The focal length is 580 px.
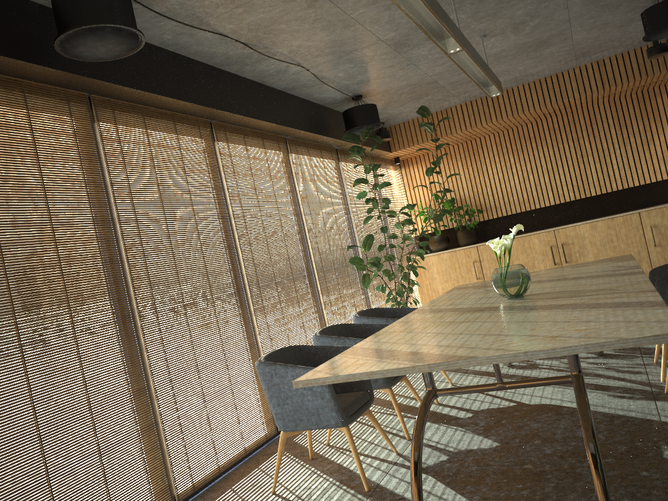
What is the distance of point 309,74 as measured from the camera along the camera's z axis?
20.2 feet

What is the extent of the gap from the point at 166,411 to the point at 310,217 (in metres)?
3.31

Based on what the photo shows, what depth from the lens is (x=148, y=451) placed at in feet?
13.2

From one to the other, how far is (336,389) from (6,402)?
86.9 inches

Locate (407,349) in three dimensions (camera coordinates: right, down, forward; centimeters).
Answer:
(41, 55, 324)

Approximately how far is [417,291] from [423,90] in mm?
3722

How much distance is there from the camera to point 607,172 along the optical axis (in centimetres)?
951

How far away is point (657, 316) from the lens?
2.68m

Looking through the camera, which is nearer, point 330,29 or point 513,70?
point 330,29

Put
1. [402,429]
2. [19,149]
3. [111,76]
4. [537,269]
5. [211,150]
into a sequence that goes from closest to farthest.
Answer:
[19,149] < [111,76] < [402,429] < [211,150] < [537,269]

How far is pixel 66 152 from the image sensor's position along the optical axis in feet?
12.8

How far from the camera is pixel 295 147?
23.1ft

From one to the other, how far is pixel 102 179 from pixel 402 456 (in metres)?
2.96

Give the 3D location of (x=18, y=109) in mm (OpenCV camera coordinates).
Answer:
(-1989, -891, 3649)

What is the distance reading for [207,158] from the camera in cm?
537

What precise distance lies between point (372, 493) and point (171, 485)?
1.51 m

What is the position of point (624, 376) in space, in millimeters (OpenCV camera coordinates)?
(2489, 1081, 4954)

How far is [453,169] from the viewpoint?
34.0ft

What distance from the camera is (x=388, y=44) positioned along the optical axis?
5.77 metres

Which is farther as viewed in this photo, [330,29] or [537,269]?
[537,269]

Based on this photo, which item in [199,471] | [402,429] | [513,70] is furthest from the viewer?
[513,70]

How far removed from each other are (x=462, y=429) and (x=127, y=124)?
3.53m

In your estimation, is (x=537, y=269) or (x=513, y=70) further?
(x=537, y=269)
